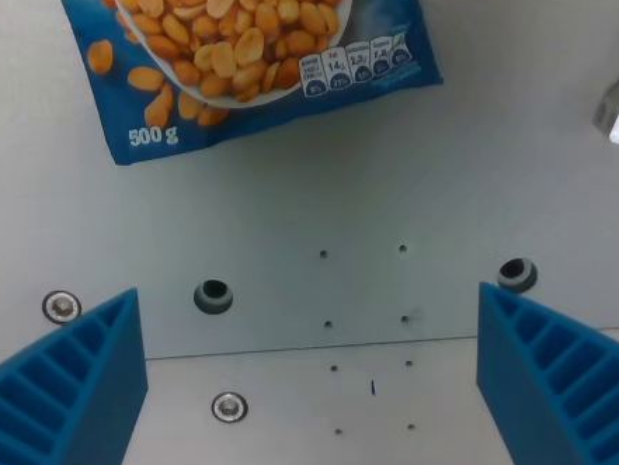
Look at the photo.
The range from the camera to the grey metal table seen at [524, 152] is 13.2in.
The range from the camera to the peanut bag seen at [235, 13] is 11.7in.
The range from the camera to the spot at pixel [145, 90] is 12.3in.
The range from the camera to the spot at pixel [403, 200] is 13.5in.
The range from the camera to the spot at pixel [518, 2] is 12.3in.
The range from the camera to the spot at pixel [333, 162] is 13.2in.
